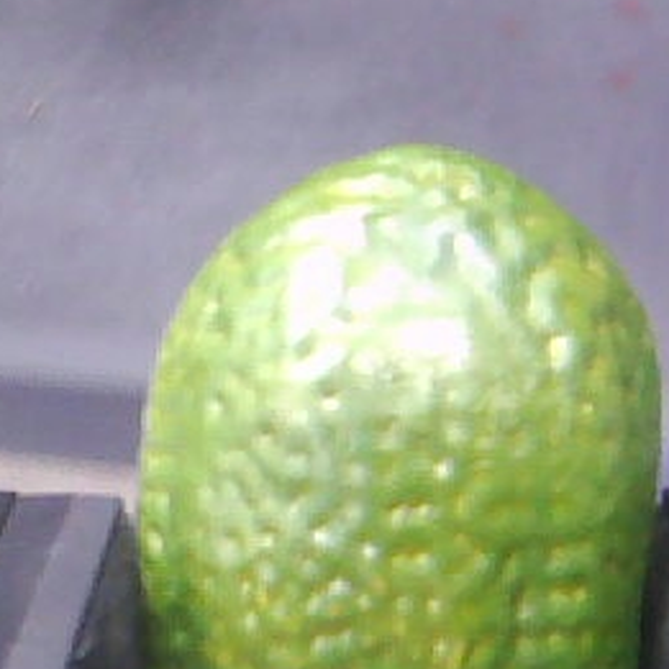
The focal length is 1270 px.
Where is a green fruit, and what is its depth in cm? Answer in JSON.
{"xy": [401, 454], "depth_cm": 10.4}
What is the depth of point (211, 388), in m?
0.113
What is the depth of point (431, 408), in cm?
10.4
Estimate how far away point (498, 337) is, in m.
0.107
